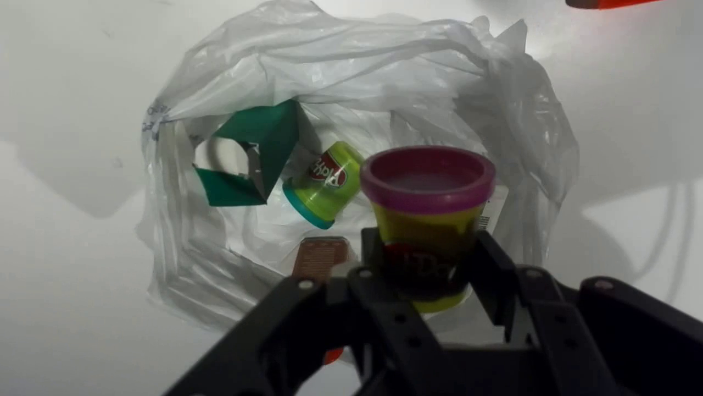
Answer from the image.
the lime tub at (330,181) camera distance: 296 millimetres
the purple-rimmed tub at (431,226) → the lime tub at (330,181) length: 170 millimetres
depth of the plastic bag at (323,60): 254 millimetres
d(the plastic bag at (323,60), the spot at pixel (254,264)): 206 millimetres
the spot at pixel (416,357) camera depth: 83 millimetres
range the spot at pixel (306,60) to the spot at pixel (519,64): 125 millimetres
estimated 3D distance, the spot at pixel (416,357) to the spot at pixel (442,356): 5 millimetres
